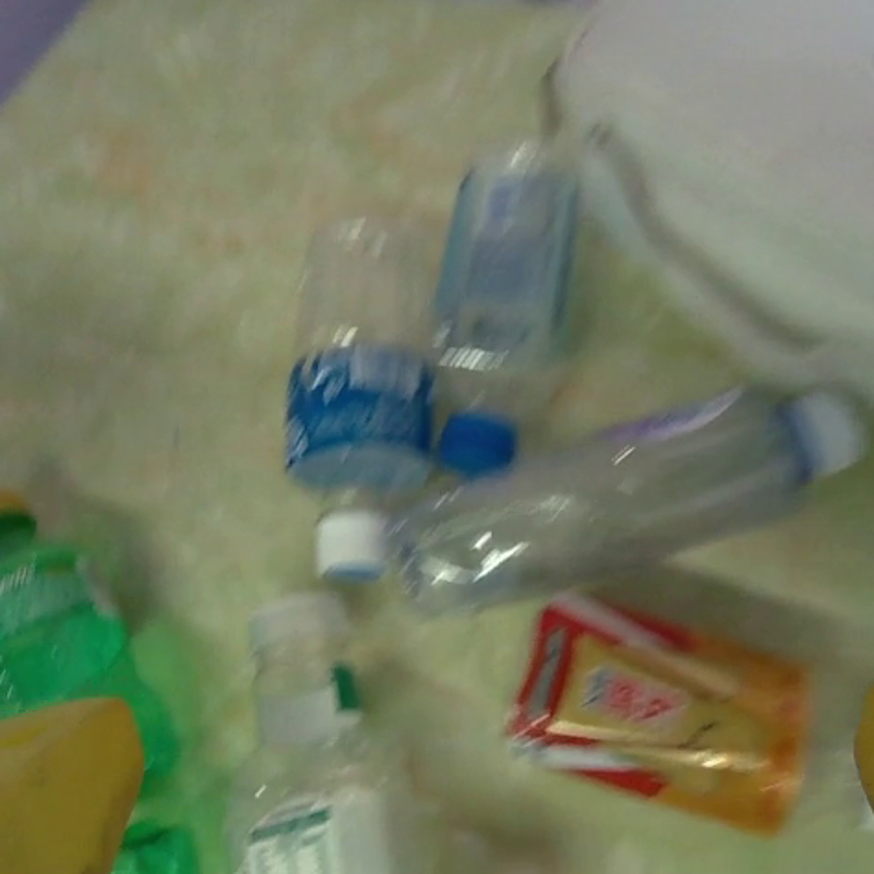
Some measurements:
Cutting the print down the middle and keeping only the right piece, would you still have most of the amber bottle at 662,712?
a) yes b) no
a
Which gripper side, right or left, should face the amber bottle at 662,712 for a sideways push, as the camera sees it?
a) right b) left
a
